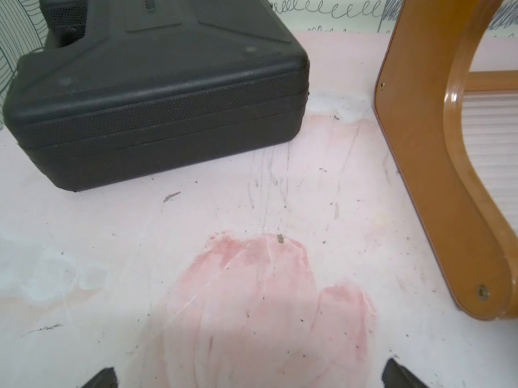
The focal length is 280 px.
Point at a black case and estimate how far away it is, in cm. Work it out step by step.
Position in the image: (164, 80)
Endpoints: (9, 90), (307, 90)
Size in the image = 307 - 9 = 298 px
Real size ≈ 17.8 cm
Distance from the camera = focal length · real size / size in the image = 280 · 17.8 / 298 = 16.7 cm
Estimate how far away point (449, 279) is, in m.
0.151
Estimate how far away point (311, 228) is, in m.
0.177
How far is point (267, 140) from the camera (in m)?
0.211
